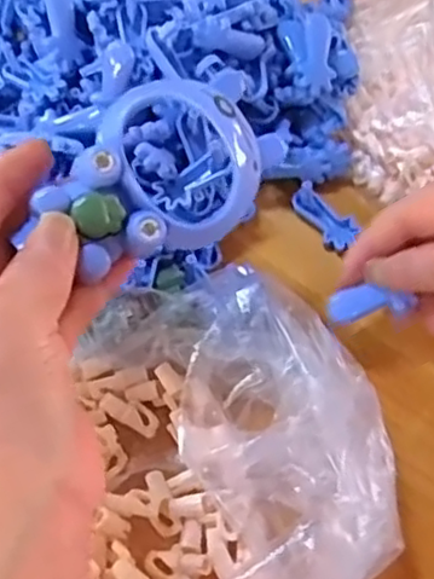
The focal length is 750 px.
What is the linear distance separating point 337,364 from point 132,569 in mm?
108

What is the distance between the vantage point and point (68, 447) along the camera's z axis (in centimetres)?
20.5

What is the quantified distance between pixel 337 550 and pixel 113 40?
0.789 ft

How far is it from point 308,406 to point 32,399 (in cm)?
12.2

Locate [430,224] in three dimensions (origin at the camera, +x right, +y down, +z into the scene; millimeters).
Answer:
(85, -26, 296)

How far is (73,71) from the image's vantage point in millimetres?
362

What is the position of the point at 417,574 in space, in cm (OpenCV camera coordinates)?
(7.6, 10.9, 28.1)

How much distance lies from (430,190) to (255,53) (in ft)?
0.414

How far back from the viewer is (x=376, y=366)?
1.090ft

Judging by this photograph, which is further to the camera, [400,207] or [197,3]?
[197,3]

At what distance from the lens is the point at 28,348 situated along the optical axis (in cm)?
20.3

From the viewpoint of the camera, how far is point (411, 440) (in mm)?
313

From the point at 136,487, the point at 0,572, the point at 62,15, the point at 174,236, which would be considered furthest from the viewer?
the point at 62,15

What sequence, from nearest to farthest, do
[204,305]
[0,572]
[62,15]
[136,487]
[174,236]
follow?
[0,572], [174,236], [136,487], [204,305], [62,15]

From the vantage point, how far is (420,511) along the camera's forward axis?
11.61 inches

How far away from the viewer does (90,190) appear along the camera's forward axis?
256mm

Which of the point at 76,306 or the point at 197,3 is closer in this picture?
the point at 76,306

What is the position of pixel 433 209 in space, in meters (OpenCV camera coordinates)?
(0.085, -0.031, 0.295)

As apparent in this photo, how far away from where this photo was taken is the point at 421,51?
368 mm

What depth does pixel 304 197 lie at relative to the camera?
1.220 feet

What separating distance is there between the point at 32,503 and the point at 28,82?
0.236 metres

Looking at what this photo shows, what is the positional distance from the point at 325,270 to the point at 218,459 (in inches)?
4.36

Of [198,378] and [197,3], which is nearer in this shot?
[198,378]
